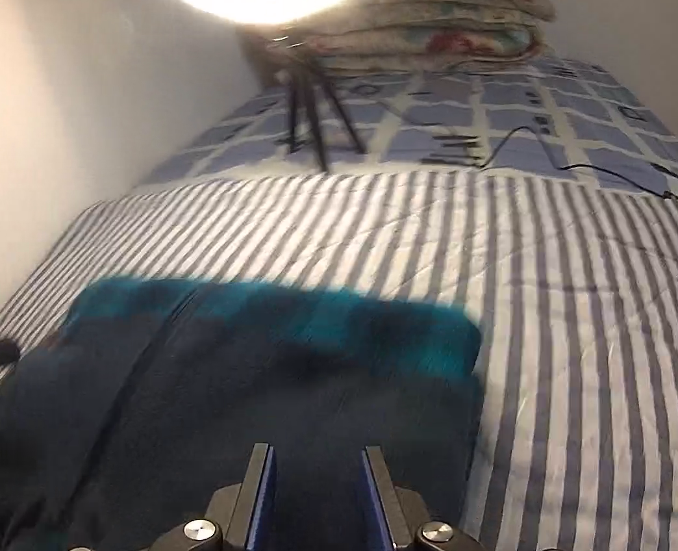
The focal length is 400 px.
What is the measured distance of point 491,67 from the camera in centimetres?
87.6

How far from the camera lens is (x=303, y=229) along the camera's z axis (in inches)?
15.78

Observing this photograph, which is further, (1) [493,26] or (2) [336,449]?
(1) [493,26]

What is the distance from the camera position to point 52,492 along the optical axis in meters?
0.152

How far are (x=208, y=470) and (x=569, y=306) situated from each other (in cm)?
27.3

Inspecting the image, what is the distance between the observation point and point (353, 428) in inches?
5.85

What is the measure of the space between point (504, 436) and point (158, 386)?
0.629ft

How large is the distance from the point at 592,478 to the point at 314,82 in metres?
0.514

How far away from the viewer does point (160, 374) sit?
0.188m

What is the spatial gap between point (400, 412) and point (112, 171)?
0.721 meters

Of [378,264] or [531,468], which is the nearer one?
[531,468]

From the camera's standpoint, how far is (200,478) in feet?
0.477

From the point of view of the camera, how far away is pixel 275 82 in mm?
1033

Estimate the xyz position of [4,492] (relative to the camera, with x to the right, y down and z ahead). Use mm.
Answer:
(-202, 121, 154)

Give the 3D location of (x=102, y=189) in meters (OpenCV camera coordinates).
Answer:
(-0.425, -0.175, 0.644)

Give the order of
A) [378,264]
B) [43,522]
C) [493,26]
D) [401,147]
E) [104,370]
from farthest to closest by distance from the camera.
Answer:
[493,26], [401,147], [378,264], [104,370], [43,522]

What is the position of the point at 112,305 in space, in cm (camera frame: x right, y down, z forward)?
(-15.4, 1.6, 24.7)

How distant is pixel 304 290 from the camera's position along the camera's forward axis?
218 mm

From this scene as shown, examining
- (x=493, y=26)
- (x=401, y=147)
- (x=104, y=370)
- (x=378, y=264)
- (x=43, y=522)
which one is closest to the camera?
(x=43, y=522)

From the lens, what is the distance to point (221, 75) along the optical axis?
89.0 cm

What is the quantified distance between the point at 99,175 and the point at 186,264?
40.4 cm

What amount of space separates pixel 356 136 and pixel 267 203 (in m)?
0.189

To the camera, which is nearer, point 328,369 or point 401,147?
point 328,369
